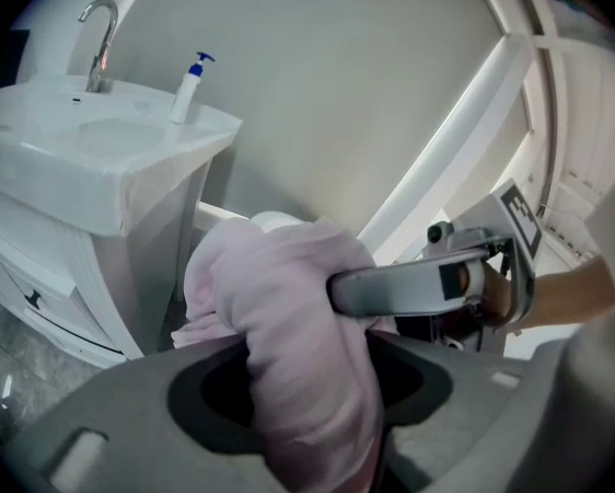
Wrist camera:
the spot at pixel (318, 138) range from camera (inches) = 23.9
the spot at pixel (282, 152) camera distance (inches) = 24.2
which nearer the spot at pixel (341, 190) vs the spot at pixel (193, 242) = spot at pixel (193, 242)
